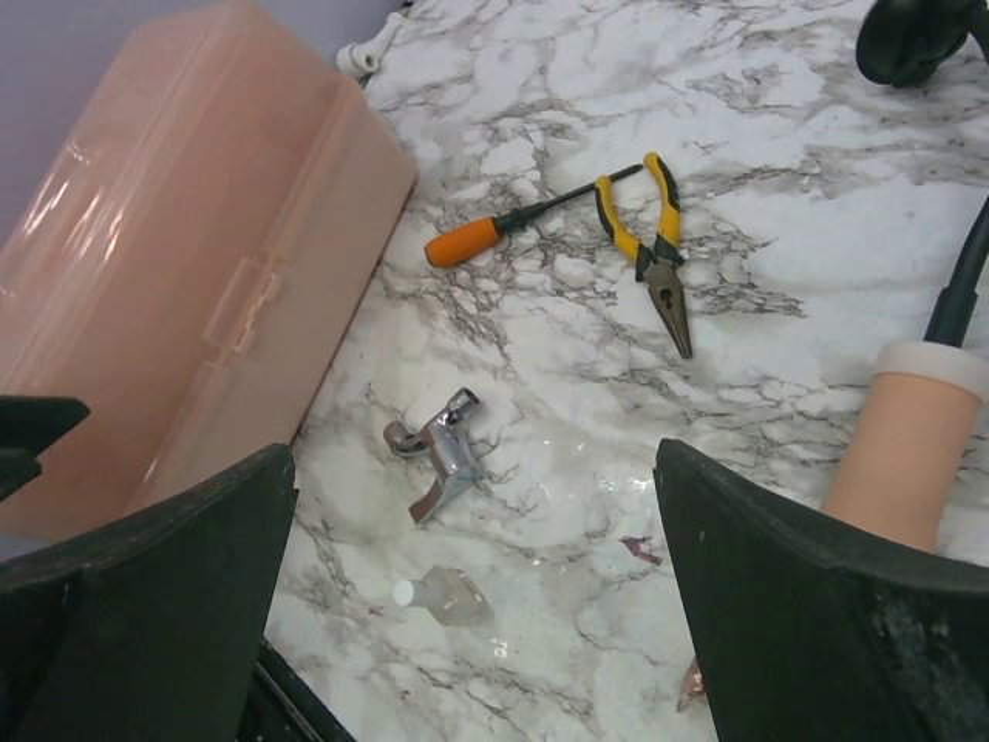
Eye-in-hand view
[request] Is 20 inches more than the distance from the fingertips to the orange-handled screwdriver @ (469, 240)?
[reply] Yes
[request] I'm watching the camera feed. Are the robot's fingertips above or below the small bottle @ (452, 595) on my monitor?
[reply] In the photo, the robot's fingertips are above the small bottle @ (452, 595).
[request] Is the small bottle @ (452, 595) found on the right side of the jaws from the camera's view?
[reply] No
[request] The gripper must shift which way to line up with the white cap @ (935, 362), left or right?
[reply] Looks like right.
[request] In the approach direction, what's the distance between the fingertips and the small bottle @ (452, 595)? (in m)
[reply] 0.058 meters more.
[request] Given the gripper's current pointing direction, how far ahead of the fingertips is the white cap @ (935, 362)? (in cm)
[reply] Roughly 9.9 centimeters ahead of the tips.
